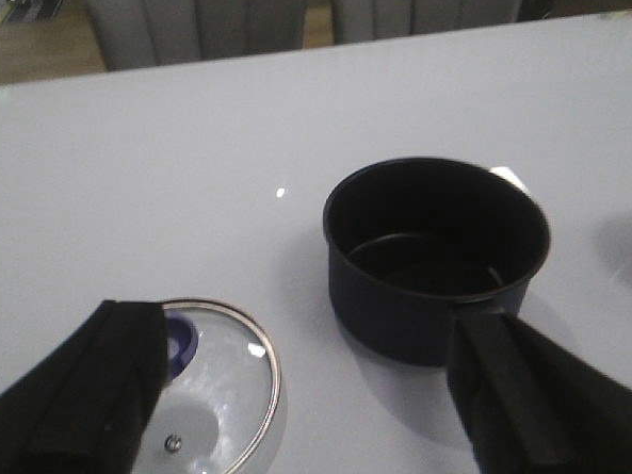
Query: Taking depth into account, what's the distance between the surface at x=517, y=214 and the surface at x=191, y=94? In mm, please. Leave out the unit.
Result: 525
Query: Tell me the distance from the camera to the surface at x=517, y=214. In mm, please. Leave out the unit.
Result: 428
Query: Which of the surface at x=240, y=352 and the surface at x=191, y=94 is at the front, depth-wise?
Result: surface at x=240, y=352
Query: Which is closer to the camera if you compare the surface at x=500, y=473 and the surface at x=174, y=139?
Result: surface at x=500, y=473
